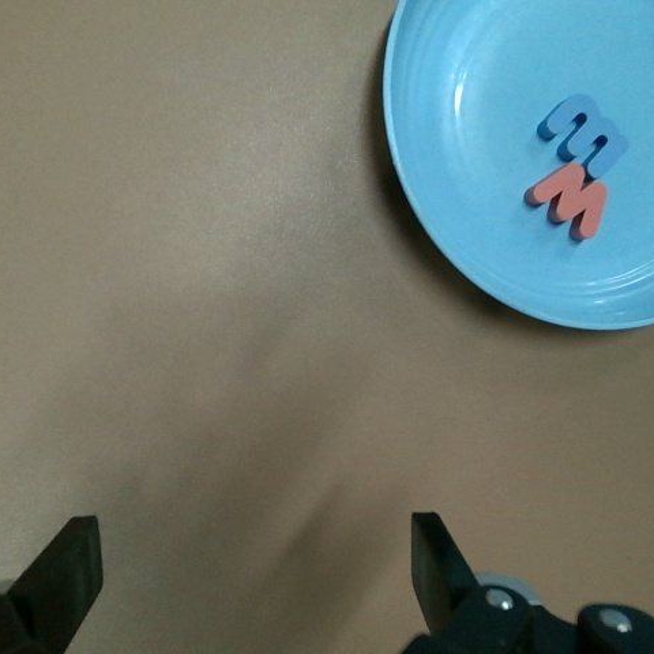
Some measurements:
Give me the side offset to the red letter located at 575,200, measured from the fingertips. I need it in millimetres. Count right as positive.
140
What's the left-right and up-down distance between where the gripper is pointing and the blue plate located at 477,68 in millimetres? Use signs: + is right and down.
[96, -168]
Suppose you drive the end effector forward by 70 mm. Would you still come up short of the blue plate located at 477,68?
Yes
From the tips of the fingers, how far forward along the approach axis is the red letter located at 575,200 in millimetres?
84
